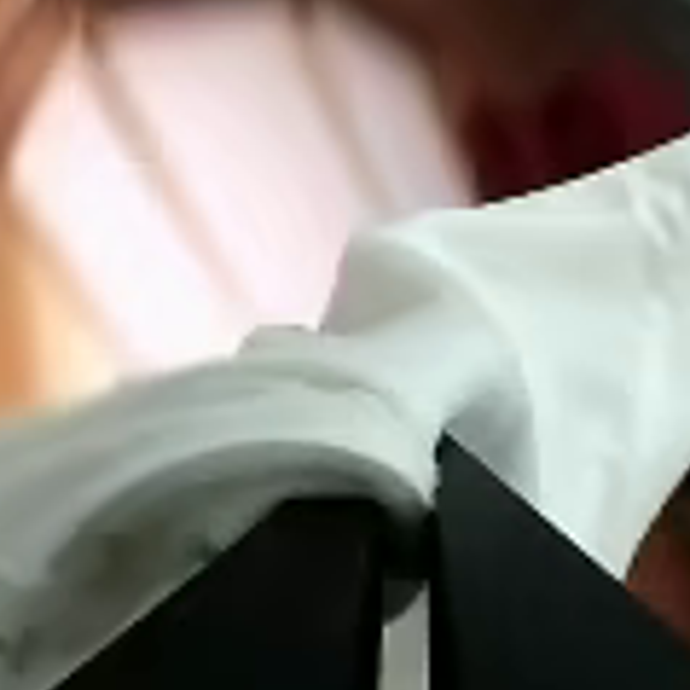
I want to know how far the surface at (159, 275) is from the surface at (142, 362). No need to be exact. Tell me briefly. Best guess: 5 cm.
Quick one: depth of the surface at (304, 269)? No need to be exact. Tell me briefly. About 78 cm from the camera.
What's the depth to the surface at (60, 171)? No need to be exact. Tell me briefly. Close to 74 cm.
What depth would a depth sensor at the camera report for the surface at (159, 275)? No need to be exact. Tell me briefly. Maybe 74 cm.
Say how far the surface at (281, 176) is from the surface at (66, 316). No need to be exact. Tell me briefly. Best guess: 17 cm.
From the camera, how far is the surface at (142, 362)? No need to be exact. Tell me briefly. Roughly 71 cm.
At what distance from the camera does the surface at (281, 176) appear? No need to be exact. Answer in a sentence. It's roughly 81 cm from the lens.
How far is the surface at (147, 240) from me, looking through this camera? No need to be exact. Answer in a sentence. It's 75 cm away.
